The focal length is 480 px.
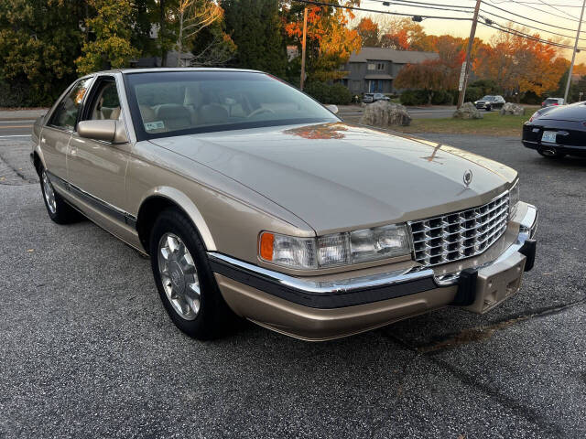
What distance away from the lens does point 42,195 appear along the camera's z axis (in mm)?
5738

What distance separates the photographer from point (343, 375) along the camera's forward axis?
2426 mm

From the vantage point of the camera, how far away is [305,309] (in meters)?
1.97

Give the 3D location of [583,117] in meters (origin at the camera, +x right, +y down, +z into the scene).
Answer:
(4.54, -1.59, 7.51)

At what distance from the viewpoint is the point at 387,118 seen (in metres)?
16.6

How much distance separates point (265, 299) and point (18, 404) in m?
1.24

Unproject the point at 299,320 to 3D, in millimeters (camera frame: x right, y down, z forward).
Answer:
(29, 421, 2004)

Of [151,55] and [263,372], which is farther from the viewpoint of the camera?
[151,55]

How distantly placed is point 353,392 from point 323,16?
3464 cm

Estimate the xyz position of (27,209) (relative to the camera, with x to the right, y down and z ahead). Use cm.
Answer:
(-305, -11, 553)

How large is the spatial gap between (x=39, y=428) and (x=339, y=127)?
8.37ft

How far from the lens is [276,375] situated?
2.42 metres

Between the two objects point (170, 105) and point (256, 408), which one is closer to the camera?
point (256, 408)

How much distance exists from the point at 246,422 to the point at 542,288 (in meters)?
2.42

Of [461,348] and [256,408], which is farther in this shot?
[461,348]

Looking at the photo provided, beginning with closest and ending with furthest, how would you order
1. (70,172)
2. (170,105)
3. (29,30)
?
(170,105)
(70,172)
(29,30)

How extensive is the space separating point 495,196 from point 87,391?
2261mm

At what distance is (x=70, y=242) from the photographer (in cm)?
440

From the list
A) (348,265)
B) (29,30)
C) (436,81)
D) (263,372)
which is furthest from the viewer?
(436,81)

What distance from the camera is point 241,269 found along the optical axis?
216 centimetres

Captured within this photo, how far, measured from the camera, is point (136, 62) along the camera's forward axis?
32.4 m

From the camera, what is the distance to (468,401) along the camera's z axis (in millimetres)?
2209

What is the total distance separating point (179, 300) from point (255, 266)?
2.89 feet
